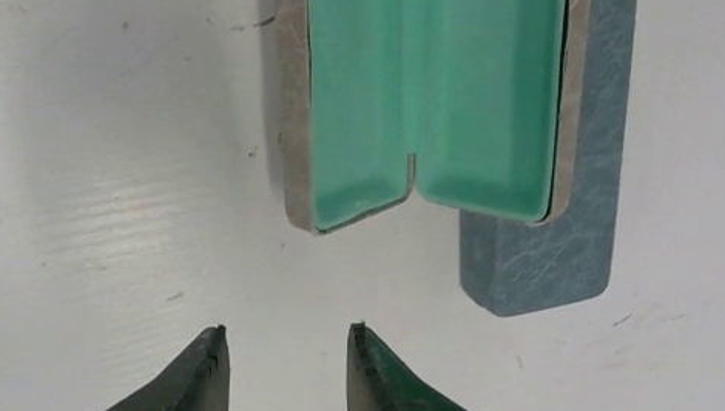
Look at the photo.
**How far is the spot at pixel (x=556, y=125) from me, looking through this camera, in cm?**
roughly 25.1cm

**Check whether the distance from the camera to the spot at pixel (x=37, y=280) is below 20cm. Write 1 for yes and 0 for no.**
0

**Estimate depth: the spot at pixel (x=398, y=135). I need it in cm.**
roughly 29.5cm

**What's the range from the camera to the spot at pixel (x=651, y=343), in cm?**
roughly 41.2cm

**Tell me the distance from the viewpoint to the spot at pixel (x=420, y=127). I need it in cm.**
roughly 29.5cm

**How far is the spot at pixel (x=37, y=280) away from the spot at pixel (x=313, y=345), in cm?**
roughly 13.2cm

